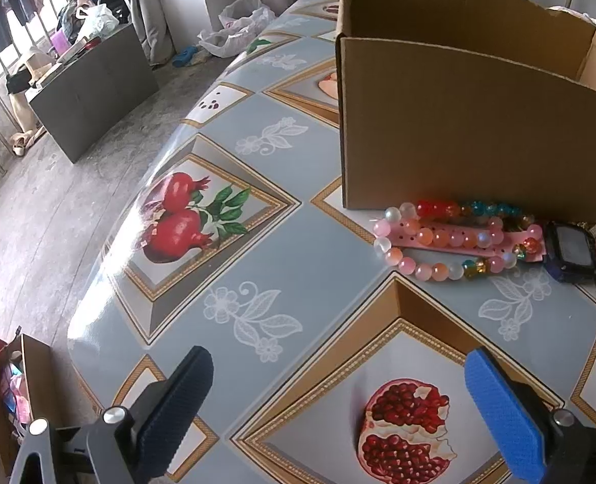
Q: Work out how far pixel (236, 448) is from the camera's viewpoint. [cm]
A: 13.6 cm
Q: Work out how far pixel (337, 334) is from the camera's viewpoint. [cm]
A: 15.9 cm
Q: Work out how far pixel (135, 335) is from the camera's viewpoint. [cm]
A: 17.7 cm
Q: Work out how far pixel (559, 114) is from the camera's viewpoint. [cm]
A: 10.3 cm
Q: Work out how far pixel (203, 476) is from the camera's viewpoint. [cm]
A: 13.0 cm
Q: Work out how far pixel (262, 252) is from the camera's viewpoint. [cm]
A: 19.3 cm
